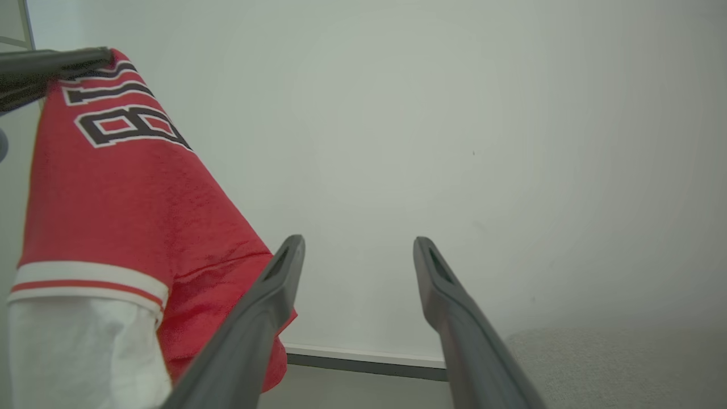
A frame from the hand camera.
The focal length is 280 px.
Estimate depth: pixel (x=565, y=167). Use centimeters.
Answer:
55.0 centimeters
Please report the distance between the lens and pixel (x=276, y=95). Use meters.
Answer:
0.630 meters
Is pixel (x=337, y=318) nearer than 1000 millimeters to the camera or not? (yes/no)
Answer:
Yes
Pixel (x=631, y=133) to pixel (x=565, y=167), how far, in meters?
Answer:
0.130 meters
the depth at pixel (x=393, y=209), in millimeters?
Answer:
647 millimeters
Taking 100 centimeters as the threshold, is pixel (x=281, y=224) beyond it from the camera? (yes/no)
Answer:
No
